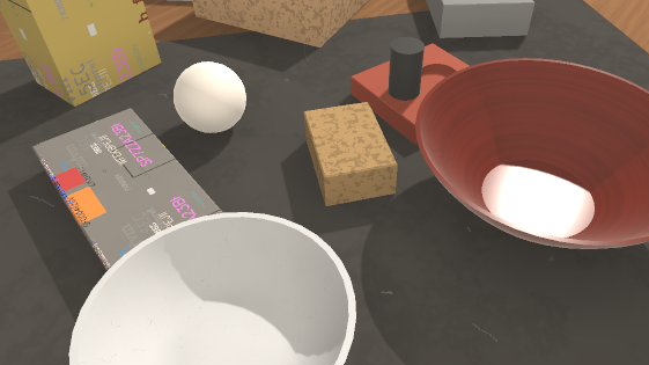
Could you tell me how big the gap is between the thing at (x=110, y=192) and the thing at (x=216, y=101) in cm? 2 cm.
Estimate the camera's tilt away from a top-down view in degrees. 46 deg.
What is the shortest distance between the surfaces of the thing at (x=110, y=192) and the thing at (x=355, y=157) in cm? 5 cm.
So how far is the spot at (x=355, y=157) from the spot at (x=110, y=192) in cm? 13 cm.
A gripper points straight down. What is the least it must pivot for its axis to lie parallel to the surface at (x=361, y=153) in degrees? 90 deg.
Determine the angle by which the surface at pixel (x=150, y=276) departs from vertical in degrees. 34 deg.
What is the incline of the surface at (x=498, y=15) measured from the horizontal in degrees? 90 deg.
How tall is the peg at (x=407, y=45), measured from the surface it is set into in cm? 3 cm.
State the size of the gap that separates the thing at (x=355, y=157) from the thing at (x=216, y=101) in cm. 4 cm.
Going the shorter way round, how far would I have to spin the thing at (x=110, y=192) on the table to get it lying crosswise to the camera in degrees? 53 deg.
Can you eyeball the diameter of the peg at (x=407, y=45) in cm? 2 cm.
